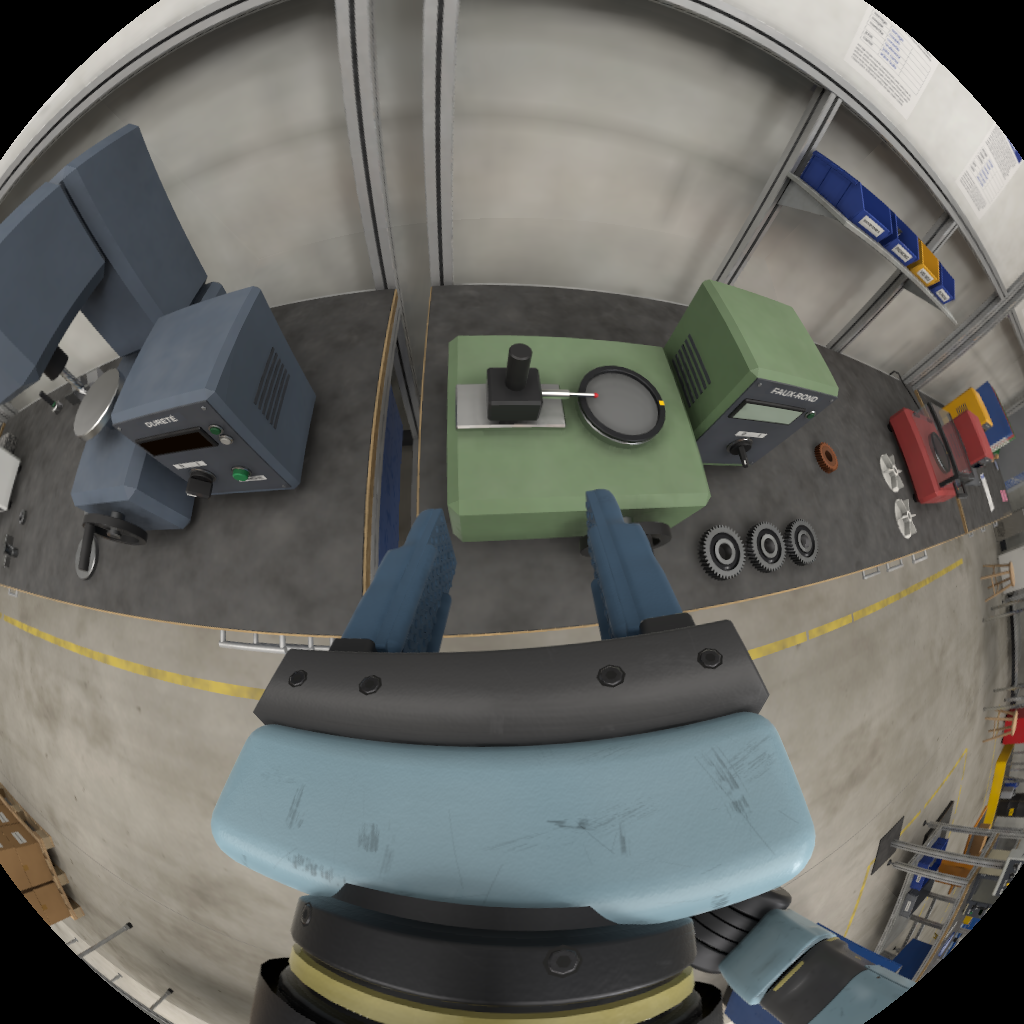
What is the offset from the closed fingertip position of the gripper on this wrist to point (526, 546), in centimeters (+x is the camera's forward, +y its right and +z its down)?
(33.9, 1.7, 3.8)

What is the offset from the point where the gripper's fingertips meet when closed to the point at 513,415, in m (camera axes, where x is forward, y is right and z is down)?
(0.225, -0.001, -0.107)

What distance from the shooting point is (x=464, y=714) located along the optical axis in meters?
0.054

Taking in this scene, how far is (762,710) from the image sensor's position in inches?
48.33

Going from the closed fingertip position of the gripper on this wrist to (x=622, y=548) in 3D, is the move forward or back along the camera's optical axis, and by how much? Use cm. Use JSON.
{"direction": "back", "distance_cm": 4.9}

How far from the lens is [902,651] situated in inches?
53.49

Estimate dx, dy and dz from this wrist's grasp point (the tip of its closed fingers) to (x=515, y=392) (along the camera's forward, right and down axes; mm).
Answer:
(209, 1, -127)

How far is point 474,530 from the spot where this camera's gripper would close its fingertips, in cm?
27.9

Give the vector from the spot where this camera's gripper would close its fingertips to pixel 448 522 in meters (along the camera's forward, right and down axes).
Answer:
(0.340, -0.087, 0.007)

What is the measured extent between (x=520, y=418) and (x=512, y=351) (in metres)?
0.082

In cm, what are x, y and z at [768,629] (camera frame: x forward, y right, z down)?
(135.2, 115.3, 52.8)

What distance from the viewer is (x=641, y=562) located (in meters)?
0.097

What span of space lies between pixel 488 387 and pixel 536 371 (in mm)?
55

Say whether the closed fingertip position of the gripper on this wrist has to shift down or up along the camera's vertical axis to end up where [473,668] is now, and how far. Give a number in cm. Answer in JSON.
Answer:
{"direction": "down", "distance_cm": 2.1}

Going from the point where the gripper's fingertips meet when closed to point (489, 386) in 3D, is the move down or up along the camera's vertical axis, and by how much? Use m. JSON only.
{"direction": "up", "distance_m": 0.134}

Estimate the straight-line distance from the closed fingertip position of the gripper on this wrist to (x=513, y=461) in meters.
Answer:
0.241

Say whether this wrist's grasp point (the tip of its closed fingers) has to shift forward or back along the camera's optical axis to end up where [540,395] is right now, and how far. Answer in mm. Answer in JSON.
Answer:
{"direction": "forward", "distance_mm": 211}

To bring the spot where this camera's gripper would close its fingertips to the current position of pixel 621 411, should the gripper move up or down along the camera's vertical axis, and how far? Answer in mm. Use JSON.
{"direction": "up", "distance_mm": 122}

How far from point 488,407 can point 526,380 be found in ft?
0.154

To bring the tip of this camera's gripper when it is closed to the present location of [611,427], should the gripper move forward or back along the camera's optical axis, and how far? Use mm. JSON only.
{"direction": "forward", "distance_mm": 242}
